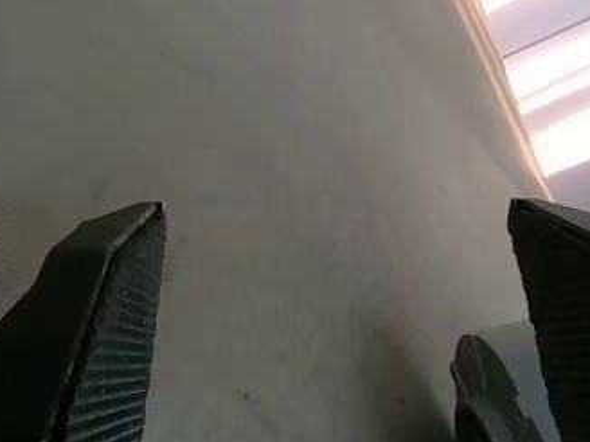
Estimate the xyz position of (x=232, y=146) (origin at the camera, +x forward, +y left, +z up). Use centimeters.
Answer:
(20.5, 1.8, 2.2)

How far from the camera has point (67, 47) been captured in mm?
153

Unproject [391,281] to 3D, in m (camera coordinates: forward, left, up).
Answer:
(0.280, -0.038, -0.023)

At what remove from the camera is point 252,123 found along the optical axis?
22.4 centimetres

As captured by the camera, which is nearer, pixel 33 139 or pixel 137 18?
pixel 33 139

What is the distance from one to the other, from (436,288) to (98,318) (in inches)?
10.41

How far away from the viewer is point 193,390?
14.9 centimetres

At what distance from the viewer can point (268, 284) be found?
0.194 m

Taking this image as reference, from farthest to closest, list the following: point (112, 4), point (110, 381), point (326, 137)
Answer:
point (326, 137) → point (112, 4) → point (110, 381)

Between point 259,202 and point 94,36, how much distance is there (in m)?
0.069

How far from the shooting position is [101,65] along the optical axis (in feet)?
0.531

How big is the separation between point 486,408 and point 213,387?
0.310 ft

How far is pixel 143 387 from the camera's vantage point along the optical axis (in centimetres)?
9.8

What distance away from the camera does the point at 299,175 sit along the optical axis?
0.792 feet

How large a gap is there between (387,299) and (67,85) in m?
0.158

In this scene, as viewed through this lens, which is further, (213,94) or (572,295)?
(213,94)

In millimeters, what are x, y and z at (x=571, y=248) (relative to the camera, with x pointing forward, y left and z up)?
(88, -33, -3)

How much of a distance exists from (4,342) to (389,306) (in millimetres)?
209

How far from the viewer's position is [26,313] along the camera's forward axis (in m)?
0.074

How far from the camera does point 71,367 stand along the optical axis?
67mm

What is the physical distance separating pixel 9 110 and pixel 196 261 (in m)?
0.057

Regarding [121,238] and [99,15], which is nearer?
[121,238]

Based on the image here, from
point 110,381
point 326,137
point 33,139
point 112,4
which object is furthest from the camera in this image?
point 326,137
